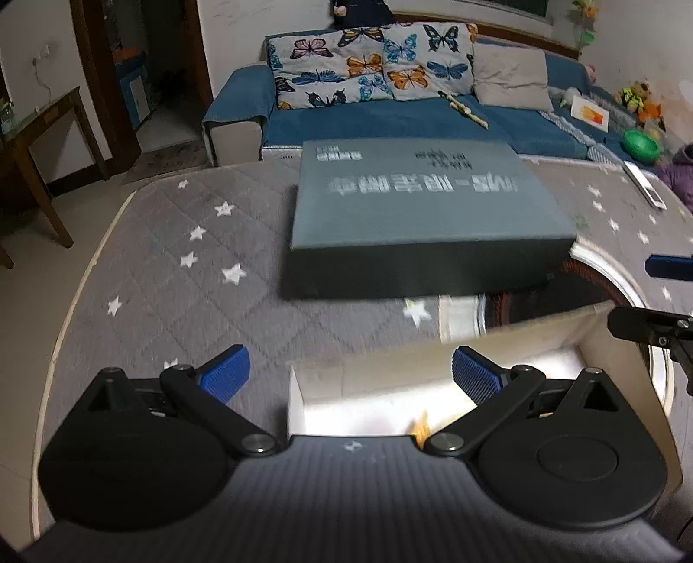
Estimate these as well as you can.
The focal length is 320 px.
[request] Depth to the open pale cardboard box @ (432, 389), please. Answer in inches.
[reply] It's 9.6 in away.
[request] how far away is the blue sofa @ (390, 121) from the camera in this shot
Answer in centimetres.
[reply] It's 130.3 cm away.
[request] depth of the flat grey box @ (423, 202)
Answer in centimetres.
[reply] It's about 29.3 cm away.
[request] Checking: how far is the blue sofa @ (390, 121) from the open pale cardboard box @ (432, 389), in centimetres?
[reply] Approximately 129.6 cm.
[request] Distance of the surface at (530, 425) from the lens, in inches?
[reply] The surface at (530, 425) sits about 2.4 in away.
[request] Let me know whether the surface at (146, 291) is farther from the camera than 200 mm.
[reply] Yes.
